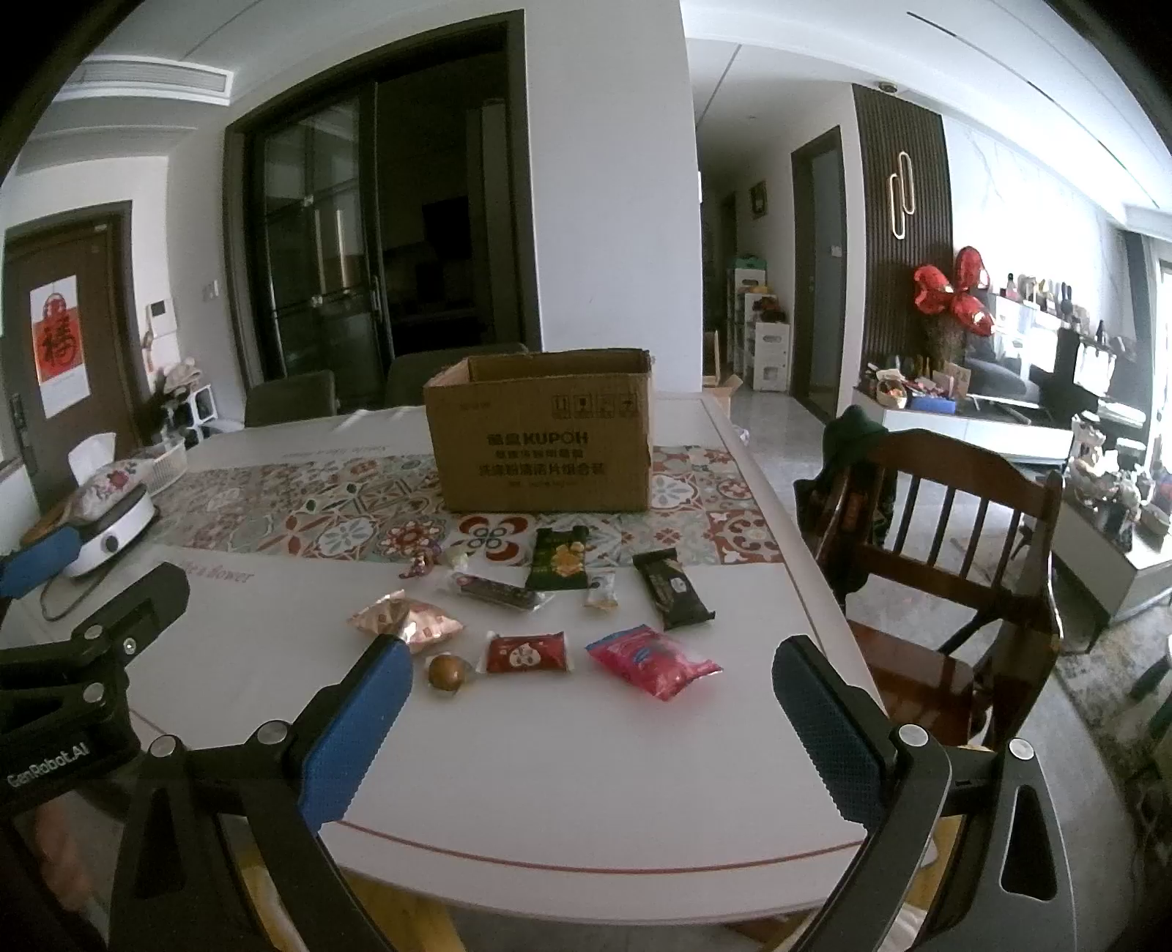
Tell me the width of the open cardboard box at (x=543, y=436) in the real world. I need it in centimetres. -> 22.8 cm
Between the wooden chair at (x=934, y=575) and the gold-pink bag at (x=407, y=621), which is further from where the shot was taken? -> the wooden chair
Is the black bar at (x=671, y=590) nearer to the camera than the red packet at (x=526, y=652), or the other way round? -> the red packet
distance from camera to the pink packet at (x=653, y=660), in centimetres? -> 27.3 cm
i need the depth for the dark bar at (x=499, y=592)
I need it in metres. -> 0.354 m
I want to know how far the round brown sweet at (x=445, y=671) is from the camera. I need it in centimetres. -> 28.4 cm
